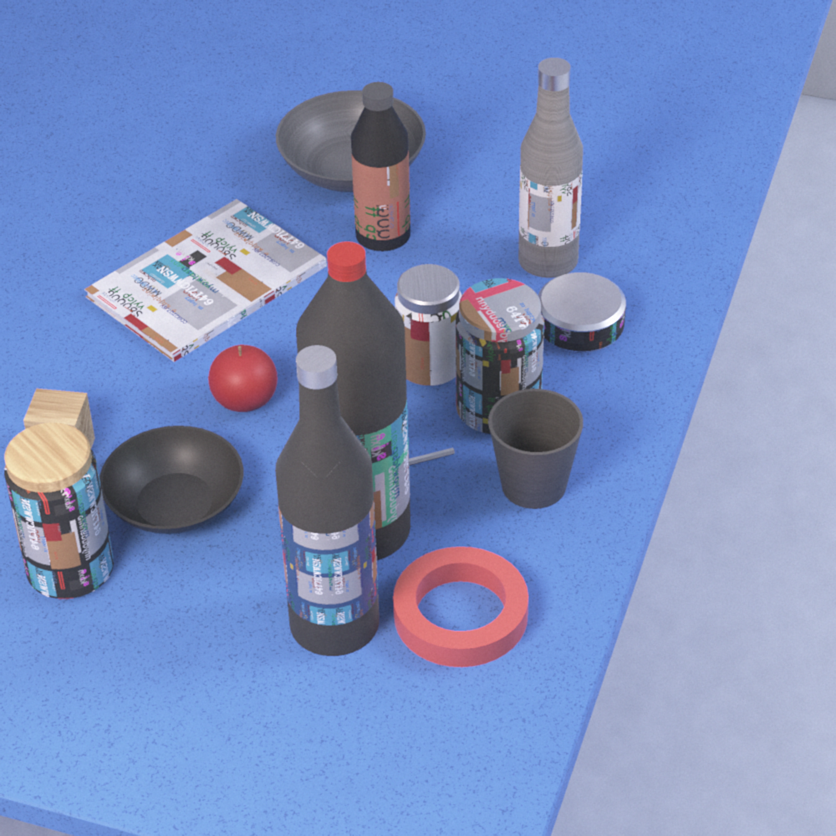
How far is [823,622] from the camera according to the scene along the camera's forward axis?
2.670 meters

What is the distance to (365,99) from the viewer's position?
6.687ft

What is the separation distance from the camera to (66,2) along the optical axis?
248.4cm

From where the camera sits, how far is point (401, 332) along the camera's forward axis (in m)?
1.705

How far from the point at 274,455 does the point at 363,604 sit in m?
0.248

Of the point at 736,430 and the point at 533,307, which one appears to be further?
the point at 736,430

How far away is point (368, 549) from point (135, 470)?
30.2cm

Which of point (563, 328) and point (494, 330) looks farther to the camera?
point (563, 328)

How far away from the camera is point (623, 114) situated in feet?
7.563

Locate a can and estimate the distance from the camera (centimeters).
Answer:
(582, 312), 202.1 centimeters

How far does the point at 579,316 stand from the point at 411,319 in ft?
0.577

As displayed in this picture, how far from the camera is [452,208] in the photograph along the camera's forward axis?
2194mm

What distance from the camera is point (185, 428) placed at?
1918mm

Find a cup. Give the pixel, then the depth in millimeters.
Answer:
(535,433), 1904 millimeters

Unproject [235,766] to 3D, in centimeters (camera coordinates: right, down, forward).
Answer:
(-14.5, 27.7, 169.0)

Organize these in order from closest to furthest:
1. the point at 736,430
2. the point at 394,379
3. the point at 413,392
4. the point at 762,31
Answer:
the point at 394,379, the point at 413,392, the point at 762,31, the point at 736,430

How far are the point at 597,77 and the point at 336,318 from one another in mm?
791

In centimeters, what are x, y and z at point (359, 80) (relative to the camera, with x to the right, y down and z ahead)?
(-6.5, -37.4, 236.0)

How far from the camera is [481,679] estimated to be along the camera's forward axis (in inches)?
68.86
